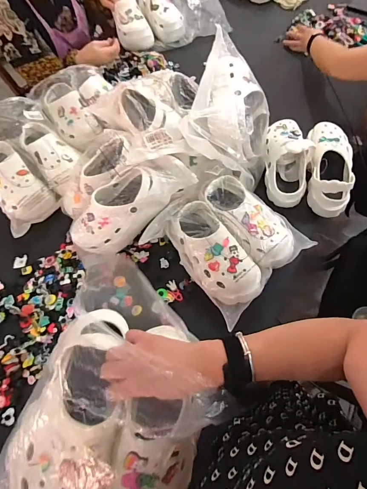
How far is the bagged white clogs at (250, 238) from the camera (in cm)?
71.7
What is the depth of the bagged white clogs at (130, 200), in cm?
72.7
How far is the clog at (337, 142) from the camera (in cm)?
80.0
